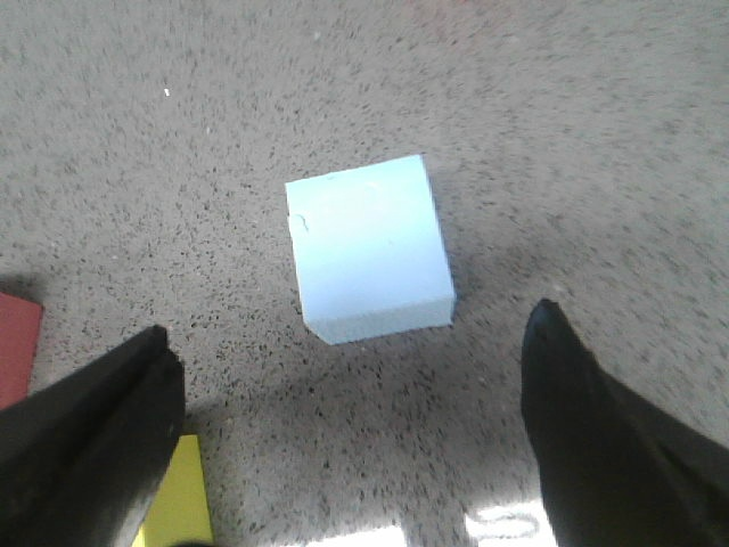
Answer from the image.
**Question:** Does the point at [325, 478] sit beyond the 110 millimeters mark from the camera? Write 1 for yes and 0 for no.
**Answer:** 1

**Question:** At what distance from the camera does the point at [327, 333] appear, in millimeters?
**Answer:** It's 232 millimeters away.

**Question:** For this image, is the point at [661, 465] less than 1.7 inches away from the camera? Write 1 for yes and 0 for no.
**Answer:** 0

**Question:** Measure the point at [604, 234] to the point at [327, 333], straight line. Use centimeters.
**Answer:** Around 13.9 centimeters.

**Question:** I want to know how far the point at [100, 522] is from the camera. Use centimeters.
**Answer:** Around 7.8 centimeters.

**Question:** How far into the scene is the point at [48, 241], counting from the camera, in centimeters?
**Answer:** About 29.7 centimeters.

